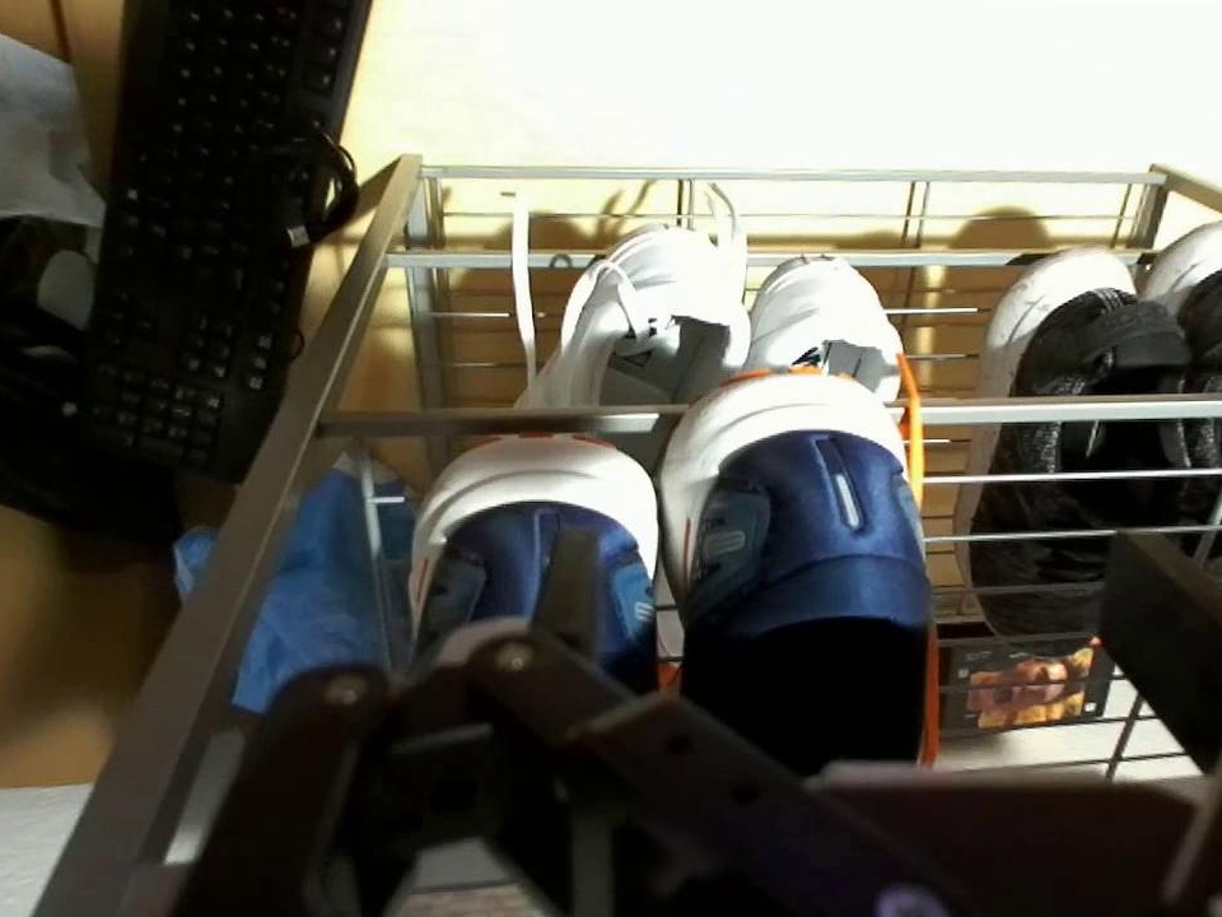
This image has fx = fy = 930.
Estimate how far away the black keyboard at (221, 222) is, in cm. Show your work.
True span ~ 13.1 cm
Endpoints: (109, 199), (289, 237)
Span in the image = sqrt((289 - 109)**2 + (237 - 199)**2) = 184 px
Depth = focal length * true span / span in the image = 930 * 13.1 / 184 = 66.2 cm
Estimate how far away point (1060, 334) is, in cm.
53.2
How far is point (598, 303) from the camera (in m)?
0.478
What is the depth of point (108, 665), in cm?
89.0
